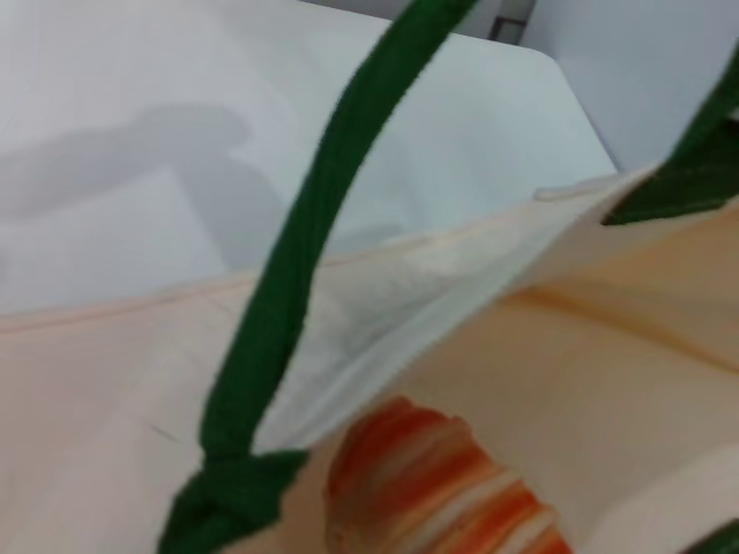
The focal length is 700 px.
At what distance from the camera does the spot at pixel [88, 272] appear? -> 0.364 m
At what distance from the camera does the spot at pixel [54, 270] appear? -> 0.360 m
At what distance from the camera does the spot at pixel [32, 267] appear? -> 0.358 m
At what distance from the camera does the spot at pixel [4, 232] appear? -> 0.369 m
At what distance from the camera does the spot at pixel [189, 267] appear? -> 0.384 m
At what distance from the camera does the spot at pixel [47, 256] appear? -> 0.365 m
